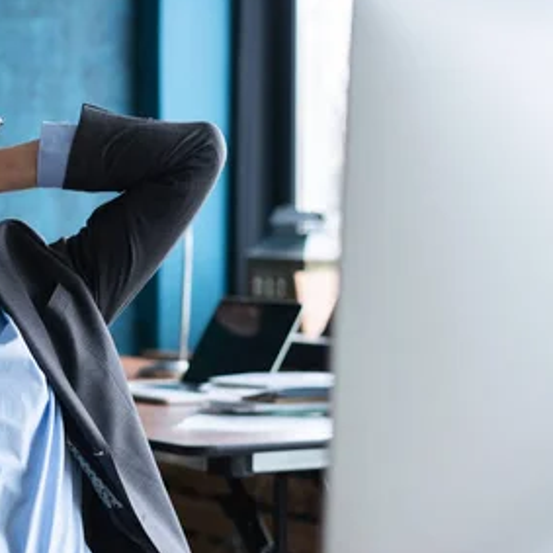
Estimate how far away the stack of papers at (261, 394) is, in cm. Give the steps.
Opposite edges: (204, 387), (332, 387)
Actual size ≈ 25.7 cm
Size in the image = 332 - 204 = 128 px
Focal length ≈ 1520 px
Distance = focal length * actual size / size in the image = 1520 * 25.7 / 128 = 305.2 cm
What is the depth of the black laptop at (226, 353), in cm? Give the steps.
Opposite edges: (134, 398), (300, 305)
Actual size ≈ 42.3 cm
Size in the image = sqrt((300 - 134)^2 + (398 - 305)^2) = 190 px
Distance = focal length * actual size / size in the image = 1520 * 42.3 / 190 = 338.4 cm
